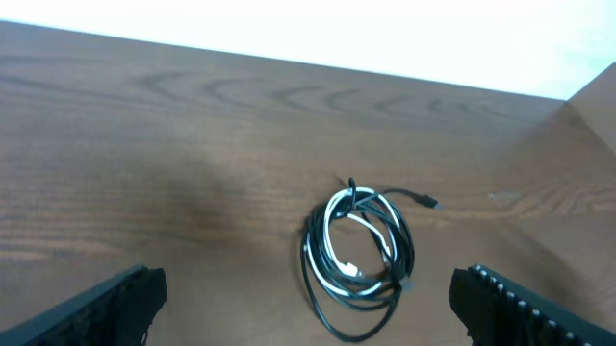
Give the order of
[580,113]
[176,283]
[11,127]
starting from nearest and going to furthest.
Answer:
[176,283]
[11,127]
[580,113]

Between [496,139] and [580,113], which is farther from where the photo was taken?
[580,113]

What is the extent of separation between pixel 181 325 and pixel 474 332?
0.281 m

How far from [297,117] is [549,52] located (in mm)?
650

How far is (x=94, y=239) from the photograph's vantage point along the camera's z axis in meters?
0.307

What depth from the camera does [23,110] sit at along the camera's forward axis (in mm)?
360

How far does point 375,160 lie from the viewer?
0.504 metres

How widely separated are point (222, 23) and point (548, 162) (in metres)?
0.715

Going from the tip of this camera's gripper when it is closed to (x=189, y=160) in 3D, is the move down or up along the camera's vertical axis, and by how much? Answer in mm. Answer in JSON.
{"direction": "up", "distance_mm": 51}

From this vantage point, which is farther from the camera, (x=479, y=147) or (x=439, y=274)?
(x=479, y=147)

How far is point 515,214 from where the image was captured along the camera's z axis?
53.8 cm

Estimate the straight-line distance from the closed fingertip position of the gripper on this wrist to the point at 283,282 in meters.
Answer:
0.265

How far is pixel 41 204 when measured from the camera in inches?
12.23

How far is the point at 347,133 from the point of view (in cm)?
52.0

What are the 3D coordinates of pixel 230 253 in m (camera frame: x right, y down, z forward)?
(-0.088, 0.088, 0.344)

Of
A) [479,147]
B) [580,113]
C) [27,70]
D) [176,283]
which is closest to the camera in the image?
[176,283]

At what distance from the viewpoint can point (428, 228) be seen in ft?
1.498

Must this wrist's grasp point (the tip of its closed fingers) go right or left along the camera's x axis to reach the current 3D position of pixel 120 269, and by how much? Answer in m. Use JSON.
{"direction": "left", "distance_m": 0.183}

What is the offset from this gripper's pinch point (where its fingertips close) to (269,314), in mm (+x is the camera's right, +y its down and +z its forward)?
(-42, 112, 225)

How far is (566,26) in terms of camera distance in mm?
666

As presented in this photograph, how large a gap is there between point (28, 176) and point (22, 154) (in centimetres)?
3.0

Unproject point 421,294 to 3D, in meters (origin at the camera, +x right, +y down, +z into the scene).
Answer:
(0.138, 0.152, 0.390)

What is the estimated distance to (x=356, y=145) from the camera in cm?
50.8

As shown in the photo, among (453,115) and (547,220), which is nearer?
(547,220)

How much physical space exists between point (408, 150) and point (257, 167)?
0.273 m

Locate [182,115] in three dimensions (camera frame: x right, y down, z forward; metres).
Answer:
(-0.176, -0.079, 0.429)

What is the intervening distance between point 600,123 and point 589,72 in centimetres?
14.0
